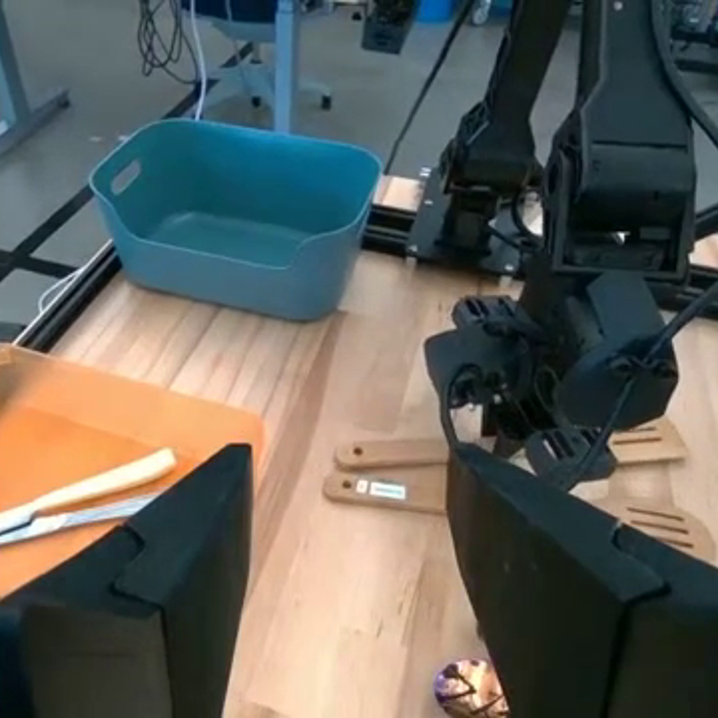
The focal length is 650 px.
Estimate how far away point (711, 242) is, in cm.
79.6
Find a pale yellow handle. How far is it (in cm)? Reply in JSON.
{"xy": [132, 475], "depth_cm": 50.8}
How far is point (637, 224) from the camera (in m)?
0.364
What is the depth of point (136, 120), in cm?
292.0
